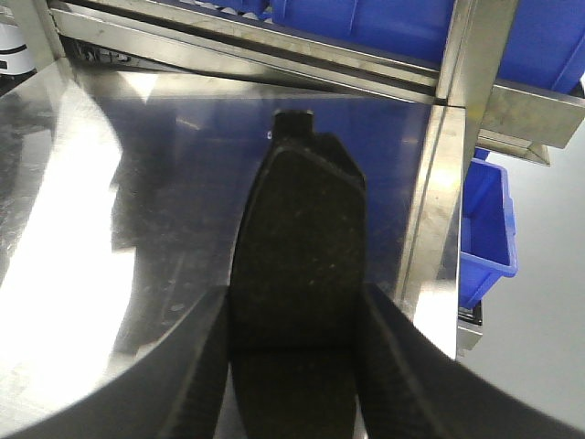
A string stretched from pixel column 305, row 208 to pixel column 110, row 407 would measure 5.8 centimeters.
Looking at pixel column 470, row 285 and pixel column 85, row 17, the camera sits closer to pixel column 85, row 17.
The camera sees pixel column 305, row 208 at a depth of 10.7 centimeters.
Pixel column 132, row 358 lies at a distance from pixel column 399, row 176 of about 31.7 centimeters.
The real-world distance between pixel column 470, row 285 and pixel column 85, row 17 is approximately 85.9 centimeters.
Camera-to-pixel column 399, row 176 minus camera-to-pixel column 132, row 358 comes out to 15.3 centimeters.
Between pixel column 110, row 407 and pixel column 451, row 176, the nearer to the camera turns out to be pixel column 110, row 407.
